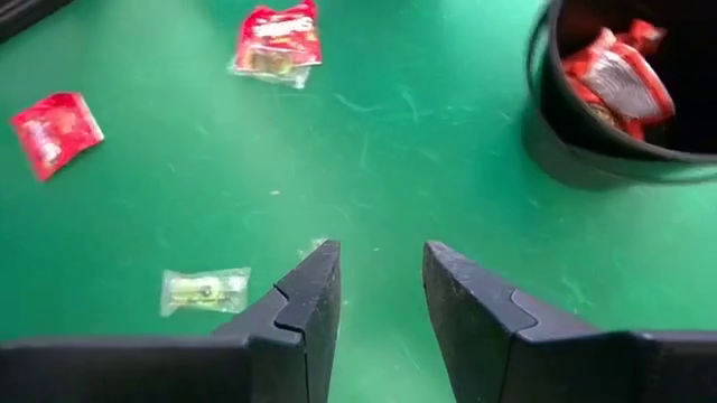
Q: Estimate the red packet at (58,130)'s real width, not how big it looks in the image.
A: around 7.6 cm
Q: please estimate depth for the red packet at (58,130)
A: around 36.9 cm
